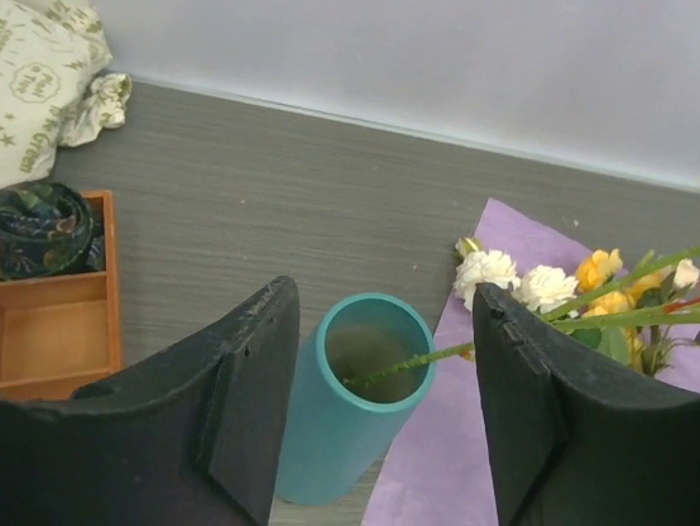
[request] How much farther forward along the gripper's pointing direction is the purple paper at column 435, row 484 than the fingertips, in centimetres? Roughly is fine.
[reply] 5
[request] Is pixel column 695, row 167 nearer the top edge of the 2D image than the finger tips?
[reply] yes
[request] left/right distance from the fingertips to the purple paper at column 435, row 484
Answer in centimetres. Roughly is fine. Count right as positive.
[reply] 4
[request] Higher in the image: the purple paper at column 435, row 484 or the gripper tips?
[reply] the gripper tips
